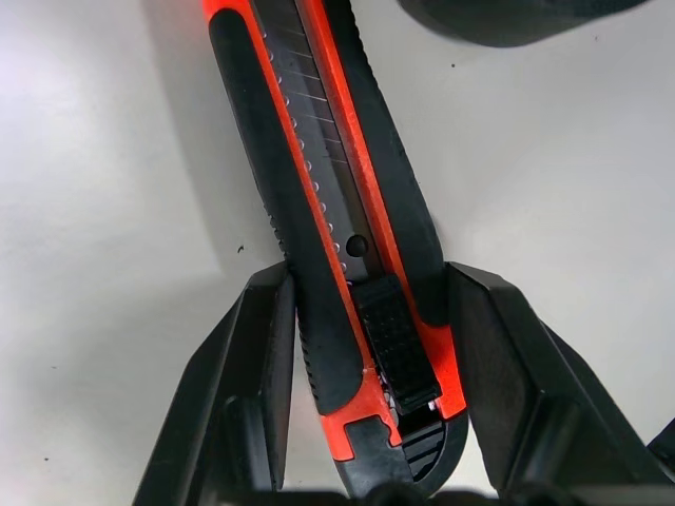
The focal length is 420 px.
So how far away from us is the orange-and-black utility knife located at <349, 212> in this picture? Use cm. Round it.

Approximately 9 cm.

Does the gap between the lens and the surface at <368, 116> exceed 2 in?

Yes.

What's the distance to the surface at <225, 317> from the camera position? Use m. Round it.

Approximately 0.08 m.

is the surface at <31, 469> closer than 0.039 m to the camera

No.

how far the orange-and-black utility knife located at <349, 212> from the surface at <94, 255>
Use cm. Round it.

Approximately 6 cm.

